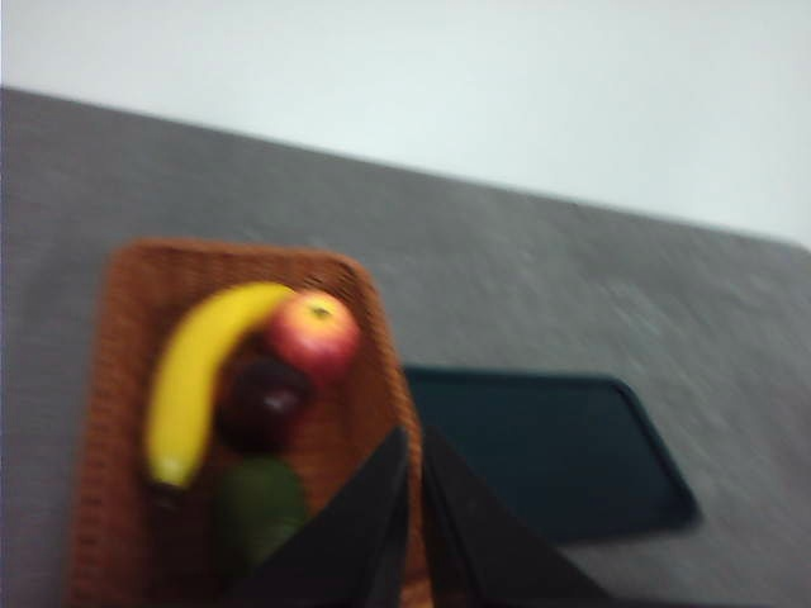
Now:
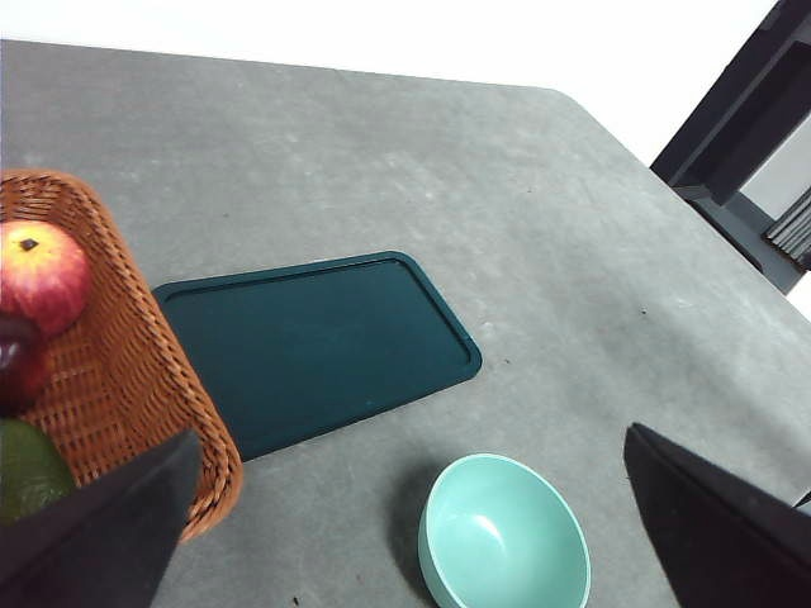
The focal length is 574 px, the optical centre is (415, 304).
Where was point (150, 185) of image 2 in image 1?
[404, 279]
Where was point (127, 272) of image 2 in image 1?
[386, 350]
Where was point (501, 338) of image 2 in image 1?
[719, 494]
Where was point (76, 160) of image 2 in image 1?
[353, 250]
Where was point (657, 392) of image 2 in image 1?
out of view
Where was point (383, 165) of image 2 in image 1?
[608, 292]
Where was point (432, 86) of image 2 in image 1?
[664, 224]
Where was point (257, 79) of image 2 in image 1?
[502, 201]
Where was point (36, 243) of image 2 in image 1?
[325, 312]
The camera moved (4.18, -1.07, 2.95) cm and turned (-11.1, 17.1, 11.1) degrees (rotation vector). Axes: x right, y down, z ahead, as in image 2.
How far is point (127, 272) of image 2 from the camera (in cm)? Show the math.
Same point in image 1: (386, 350)
Lens distortion: small
Without the rotation = (386, 350) rotated by (11.1, -17.1, -11.1) degrees = (206, 260)
Shift in x = 206 - 127 = 79 px
Pixels from centre = 206 - 415 = -209 px
Depth = (focal length · move right - pixels from centre · move ahead) / shift = (574 · 4.18 - (-209) · 2.95) / 79 = (2399.32 - (-616.55)) / 79 = 3015.87 / 79 = 38.2 cm
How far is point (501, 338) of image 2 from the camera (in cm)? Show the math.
Same point in image 1: (719, 494)
Lens distortion: small
Without the rotation = (719, 494) rotated by (11.1, -17.1, -11.1) degrees = (535, 326)
Shift in x = 535 - 501 = 34 px
Pixels from centre = 535 - 415 = 120 px
Depth = (focal length · move right - pixels from centre · move ahead) / shift = (574 · 4.18 - 120 · 2.95) / 34 = (2399.32 - 354) / 34 = 2045.32 / 34 = 60.2 cm
